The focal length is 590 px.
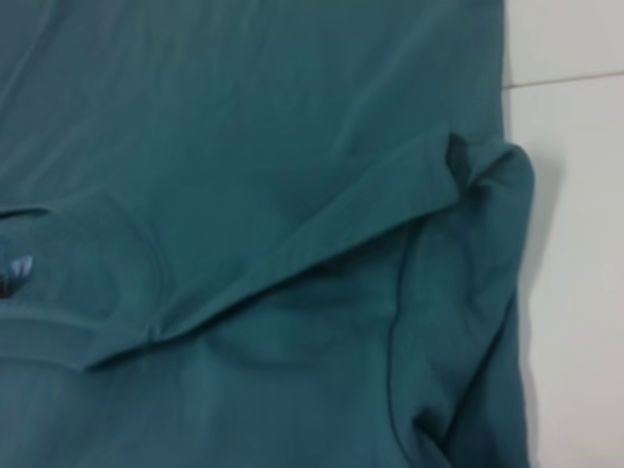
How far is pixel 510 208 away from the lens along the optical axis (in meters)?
0.26

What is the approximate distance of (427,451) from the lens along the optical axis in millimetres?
221

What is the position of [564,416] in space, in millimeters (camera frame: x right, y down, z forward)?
(90, 66, 217)

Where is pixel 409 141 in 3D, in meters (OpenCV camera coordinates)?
(0.047, -0.048, 0.298)

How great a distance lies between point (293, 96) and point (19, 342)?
7.82 inches

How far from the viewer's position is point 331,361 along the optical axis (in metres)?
0.25

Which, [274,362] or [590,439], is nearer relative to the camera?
[590,439]

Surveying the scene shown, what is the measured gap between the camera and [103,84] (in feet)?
1.33

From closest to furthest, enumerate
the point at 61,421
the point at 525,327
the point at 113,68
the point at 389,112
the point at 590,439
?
the point at 590,439 < the point at 525,327 < the point at 61,421 < the point at 389,112 < the point at 113,68

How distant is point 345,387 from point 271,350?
3.9cm

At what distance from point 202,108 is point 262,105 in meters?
0.04

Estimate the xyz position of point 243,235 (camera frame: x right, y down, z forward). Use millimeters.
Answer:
(-38, -1, 299)

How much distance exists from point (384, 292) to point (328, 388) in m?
0.05

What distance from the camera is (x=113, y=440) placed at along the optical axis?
256 millimetres

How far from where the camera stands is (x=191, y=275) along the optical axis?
0.963ft

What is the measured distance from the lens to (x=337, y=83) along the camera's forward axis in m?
0.34

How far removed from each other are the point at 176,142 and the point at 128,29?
0.14 metres

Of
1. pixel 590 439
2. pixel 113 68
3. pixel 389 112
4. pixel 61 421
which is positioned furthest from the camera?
pixel 113 68

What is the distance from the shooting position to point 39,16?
19.02 inches

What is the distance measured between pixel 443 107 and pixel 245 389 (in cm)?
17.4

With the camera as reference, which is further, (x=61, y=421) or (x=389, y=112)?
(x=389, y=112)

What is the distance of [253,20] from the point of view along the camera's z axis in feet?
1.31

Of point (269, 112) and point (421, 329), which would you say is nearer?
point (421, 329)
